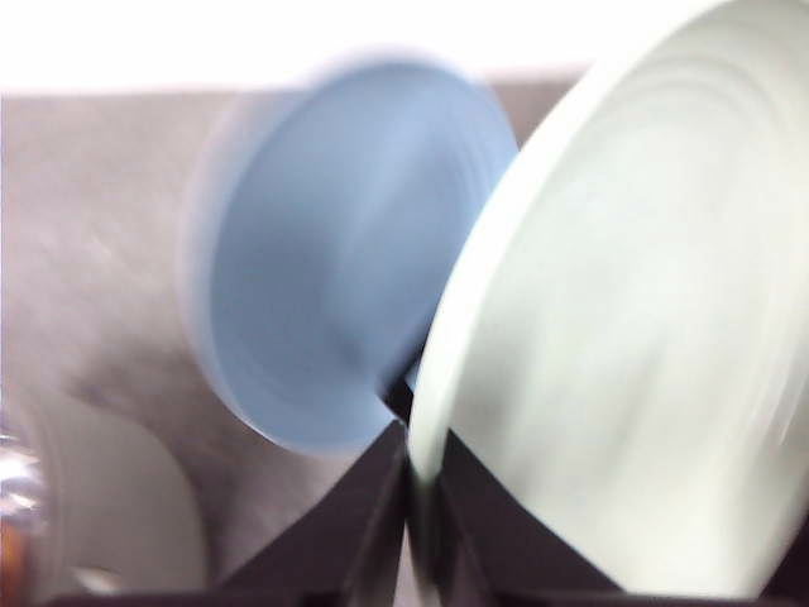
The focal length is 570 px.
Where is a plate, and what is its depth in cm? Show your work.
Pixel: (338, 201)
Endpoints: (238, 414), (403, 60)
Size in pixels = √((403 - 238)² + (414 - 60)²) = 391 px
Physical size ≈ 17.9 cm
Depth = focal length × physical size / size in pixels = 570 × 17.9 / 391 = 26.1 cm
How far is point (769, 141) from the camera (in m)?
0.179
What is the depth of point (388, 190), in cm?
30.3
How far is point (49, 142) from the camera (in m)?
0.666
